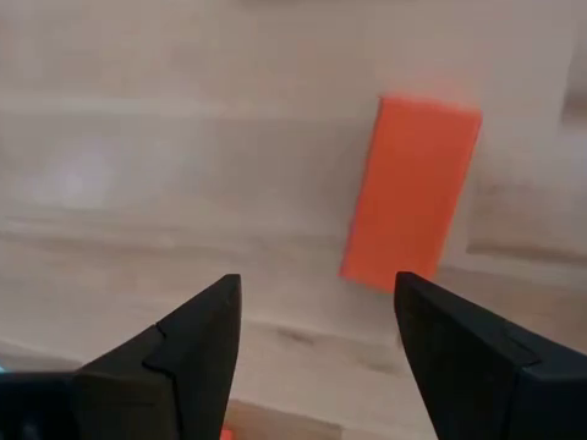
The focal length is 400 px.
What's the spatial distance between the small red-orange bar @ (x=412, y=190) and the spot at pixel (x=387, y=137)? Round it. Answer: 2 cm.
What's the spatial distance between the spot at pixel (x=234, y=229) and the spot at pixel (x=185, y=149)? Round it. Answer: 4 cm.
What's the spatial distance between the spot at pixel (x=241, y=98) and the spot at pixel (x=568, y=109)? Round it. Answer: 12 cm.
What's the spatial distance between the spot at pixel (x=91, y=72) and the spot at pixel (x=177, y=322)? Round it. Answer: 16 cm.
